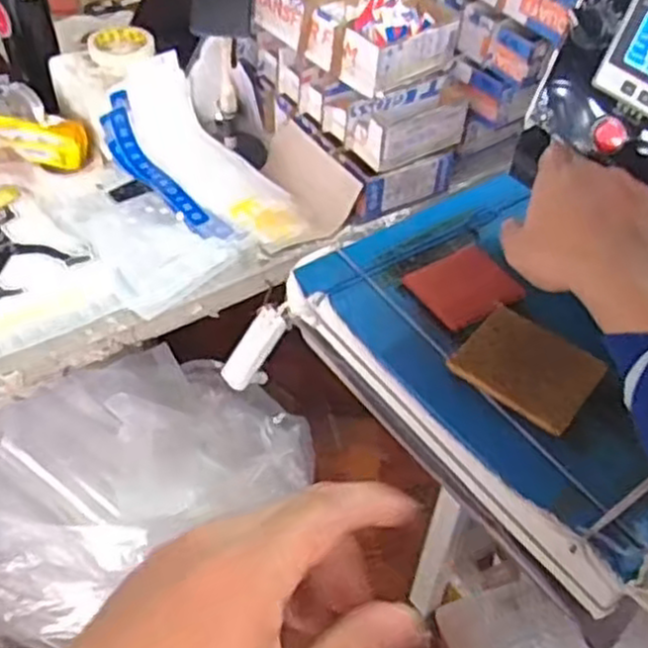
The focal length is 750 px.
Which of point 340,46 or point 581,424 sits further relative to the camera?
point 340,46

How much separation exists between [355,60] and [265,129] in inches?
10.70

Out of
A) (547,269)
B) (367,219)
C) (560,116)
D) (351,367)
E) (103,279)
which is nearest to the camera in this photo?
(547,269)

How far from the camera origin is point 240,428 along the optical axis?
127.2 cm

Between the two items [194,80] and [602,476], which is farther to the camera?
[194,80]

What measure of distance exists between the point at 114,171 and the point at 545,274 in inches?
33.12

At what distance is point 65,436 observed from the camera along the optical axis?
3.821ft

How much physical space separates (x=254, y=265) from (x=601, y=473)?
1.898 feet

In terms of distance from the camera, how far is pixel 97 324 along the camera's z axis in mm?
944

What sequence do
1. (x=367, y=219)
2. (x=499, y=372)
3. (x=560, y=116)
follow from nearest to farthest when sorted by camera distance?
1. (x=560, y=116)
2. (x=499, y=372)
3. (x=367, y=219)

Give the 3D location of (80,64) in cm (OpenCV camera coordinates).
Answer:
(-36.3, -38.8, 113.8)

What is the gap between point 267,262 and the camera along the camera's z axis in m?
1.03

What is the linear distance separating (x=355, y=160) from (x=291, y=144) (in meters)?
0.15

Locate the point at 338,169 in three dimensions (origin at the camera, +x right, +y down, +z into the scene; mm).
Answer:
(22, -225, 1091)

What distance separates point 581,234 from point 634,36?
6.40 inches

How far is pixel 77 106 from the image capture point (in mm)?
1147

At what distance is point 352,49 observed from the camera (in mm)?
1017

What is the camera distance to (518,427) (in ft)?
2.04

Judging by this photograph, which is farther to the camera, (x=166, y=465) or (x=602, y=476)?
(x=166, y=465)

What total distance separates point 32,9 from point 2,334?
52.9 cm

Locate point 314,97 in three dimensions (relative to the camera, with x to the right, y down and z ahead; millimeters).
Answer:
(-14, -339, 1120)

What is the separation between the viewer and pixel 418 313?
0.70 meters

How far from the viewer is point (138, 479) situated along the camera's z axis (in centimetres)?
115.4
